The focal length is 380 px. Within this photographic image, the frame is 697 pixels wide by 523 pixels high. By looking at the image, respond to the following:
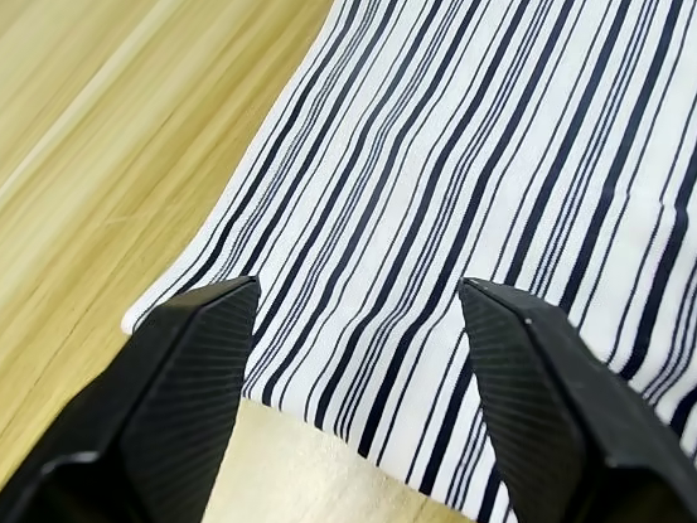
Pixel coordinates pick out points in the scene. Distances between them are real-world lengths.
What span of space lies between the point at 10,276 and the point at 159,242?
0.090 meters

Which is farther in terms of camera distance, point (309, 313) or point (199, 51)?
point (199, 51)

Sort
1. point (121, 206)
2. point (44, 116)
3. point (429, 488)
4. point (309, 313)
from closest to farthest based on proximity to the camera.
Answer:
point (429, 488) < point (309, 313) < point (121, 206) < point (44, 116)

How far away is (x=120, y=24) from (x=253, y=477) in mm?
278

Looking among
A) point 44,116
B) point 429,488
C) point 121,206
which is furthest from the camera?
point 44,116

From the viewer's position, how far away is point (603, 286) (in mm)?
118

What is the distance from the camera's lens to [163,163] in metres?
0.201

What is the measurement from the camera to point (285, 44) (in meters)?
0.204

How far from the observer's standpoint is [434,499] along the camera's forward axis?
0.368 feet

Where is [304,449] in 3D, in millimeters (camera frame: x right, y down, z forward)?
(-15, 64, 129)

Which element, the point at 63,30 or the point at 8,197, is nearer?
the point at 8,197

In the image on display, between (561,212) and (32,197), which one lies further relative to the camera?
(32,197)

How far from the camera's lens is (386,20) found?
0.189 metres

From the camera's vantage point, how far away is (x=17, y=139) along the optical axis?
244mm

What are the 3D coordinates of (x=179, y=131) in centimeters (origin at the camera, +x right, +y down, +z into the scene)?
(-8.7, -6.7, 20.6)

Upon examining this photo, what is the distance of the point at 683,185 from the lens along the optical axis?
0.396 ft

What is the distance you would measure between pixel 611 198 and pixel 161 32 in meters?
0.258

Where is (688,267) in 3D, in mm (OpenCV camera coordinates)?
(105, 2, 111)

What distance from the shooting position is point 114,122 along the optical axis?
0.732 ft

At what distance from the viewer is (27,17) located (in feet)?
0.952

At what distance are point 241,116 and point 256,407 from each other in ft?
0.455

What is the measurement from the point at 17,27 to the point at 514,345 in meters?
0.397

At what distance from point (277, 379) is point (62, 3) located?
32.0 centimetres
